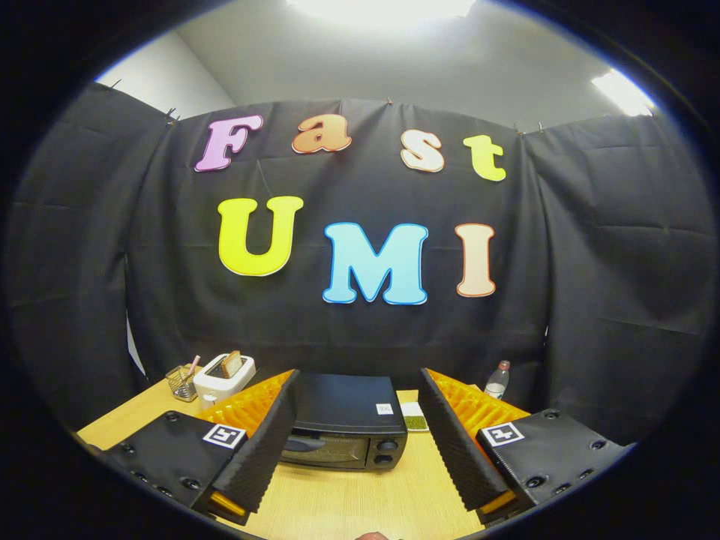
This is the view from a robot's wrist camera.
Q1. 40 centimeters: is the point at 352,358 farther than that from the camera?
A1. Yep

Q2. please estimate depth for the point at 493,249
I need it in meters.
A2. The point at 493,249 sits about 0.844 meters away.

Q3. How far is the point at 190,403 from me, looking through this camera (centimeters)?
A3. I'd say 45.5 centimeters.

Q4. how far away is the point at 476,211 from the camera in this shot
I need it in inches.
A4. Roughly 33.2 inches.

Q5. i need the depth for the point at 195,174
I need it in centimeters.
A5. Roughly 73.9 centimeters.

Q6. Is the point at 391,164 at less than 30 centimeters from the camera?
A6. Nope

